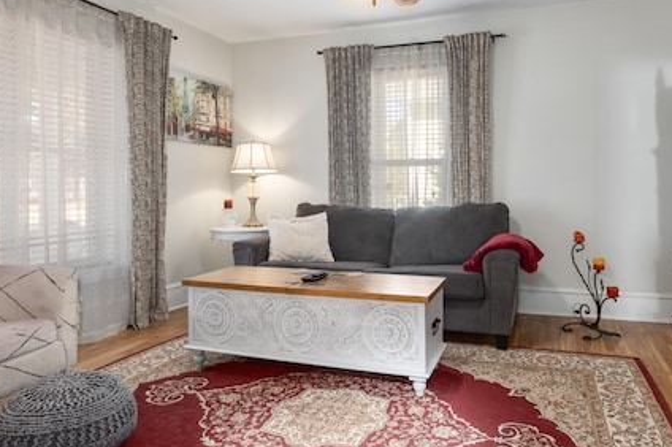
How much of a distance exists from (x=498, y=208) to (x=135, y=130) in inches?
115

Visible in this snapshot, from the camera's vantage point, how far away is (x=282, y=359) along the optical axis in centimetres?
268

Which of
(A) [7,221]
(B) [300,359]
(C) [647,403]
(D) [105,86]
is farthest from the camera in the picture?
(D) [105,86]

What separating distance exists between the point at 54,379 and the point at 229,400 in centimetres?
77

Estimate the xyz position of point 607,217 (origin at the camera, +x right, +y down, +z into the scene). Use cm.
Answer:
(224, -4, 356)

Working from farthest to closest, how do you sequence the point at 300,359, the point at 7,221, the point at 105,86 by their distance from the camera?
the point at 105,86 > the point at 7,221 > the point at 300,359

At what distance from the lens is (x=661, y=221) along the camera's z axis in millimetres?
3392

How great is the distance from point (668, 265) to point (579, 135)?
1.25 m

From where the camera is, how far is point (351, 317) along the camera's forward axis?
8.20ft

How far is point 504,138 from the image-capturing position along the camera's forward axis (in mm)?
3874

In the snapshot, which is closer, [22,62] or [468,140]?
[22,62]

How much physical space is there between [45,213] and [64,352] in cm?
125

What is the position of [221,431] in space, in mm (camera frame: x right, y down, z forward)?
(-479, 901, 2148)

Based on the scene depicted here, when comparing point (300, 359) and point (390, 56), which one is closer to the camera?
point (300, 359)

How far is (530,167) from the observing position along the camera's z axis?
12.5 ft

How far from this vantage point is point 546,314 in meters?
3.79

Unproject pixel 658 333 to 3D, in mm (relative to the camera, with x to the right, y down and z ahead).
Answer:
(2358, 808, 3138)

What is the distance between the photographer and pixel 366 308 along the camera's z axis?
245 cm

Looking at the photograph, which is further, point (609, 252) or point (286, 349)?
point (609, 252)

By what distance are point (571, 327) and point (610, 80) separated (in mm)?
2018

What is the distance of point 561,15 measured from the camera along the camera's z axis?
363 cm

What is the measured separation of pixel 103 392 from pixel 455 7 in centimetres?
363

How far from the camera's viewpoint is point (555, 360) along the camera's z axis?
2722 millimetres
